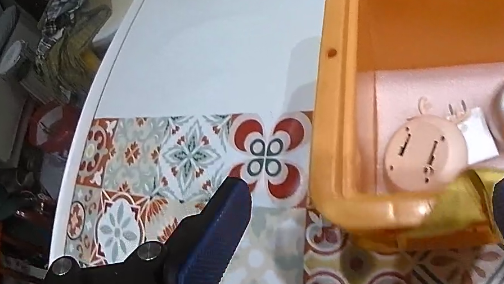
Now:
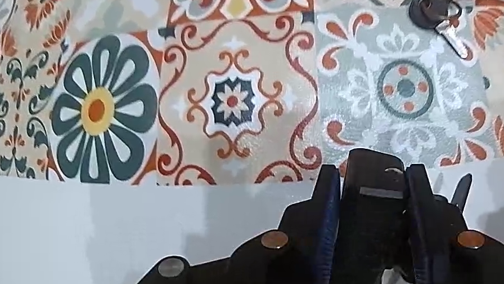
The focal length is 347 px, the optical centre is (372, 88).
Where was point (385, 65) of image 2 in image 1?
out of view
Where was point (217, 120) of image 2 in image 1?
out of view
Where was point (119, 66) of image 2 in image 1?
out of view
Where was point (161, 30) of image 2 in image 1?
out of view
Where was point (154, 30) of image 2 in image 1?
out of view
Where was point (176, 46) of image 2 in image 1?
out of view
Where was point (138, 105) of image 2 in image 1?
out of view
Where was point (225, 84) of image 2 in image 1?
out of view
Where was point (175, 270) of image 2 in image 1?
on the gripper
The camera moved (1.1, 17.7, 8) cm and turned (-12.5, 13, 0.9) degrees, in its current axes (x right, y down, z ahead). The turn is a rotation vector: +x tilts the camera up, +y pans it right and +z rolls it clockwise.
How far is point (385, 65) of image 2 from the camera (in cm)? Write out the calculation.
Match in image 1: out of view, so can't triangulate
Estimated depth ≈ 18.7 cm
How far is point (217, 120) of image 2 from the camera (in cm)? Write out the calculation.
Match in image 1: out of view, so can't triangulate
Estimated depth ≈ 16.7 cm
